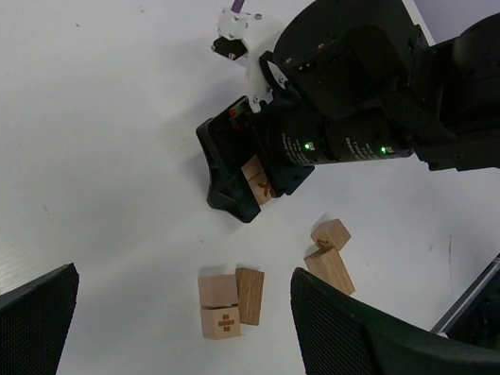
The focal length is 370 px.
the small cube at 219,321 grip opening: 3.8 cm.
the plain tan cube at 217,288 aperture needed: 3.9 cm.
the plain tan cube at 217,288 depth value: 37.7 cm.
